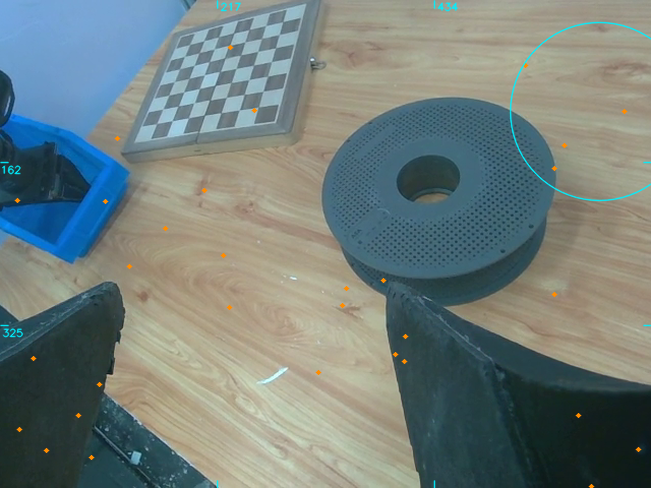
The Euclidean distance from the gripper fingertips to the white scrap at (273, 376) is 30.2 centimetres.
